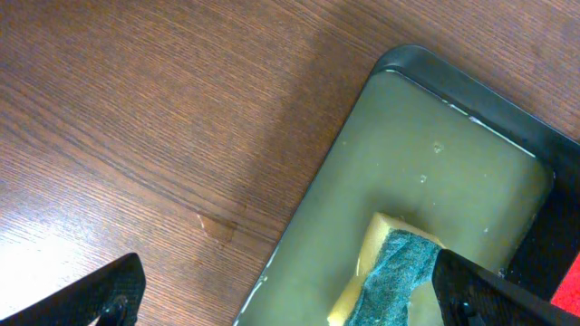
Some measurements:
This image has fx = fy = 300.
**Question:** Can you tell if your hand is to the left of the sponge at (400, 250)?
**Answer:** yes

**Question:** Horizontally speaking, does the shallow pale liquid at (420, 167) need to move left or right to be in the middle of the image?
**Answer:** left

**Question:** For reaching the sponge at (400, 250), does the shallow pale liquid at (420, 167) go up or down in the picture?
**Answer:** down

**Question:** Would advancing the gripper 30 cm along its pointing direction carry the fingertips beyond the point level with the shallow pale liquid at (420, 167)?
**Answer:** yes

